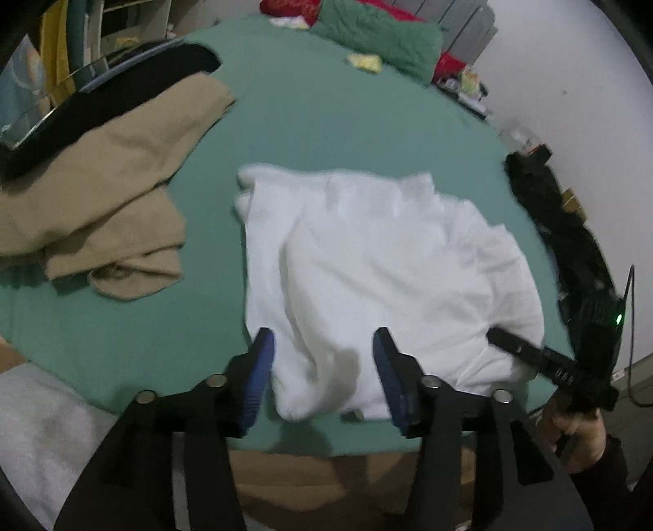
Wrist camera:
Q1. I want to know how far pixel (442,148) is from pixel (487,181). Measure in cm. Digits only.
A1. 15.4

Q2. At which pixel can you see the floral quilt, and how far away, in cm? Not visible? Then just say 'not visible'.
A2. not visible

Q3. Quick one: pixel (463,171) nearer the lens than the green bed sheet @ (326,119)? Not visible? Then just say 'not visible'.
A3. No

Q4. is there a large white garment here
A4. Yes

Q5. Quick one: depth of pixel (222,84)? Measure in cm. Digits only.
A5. 24.1

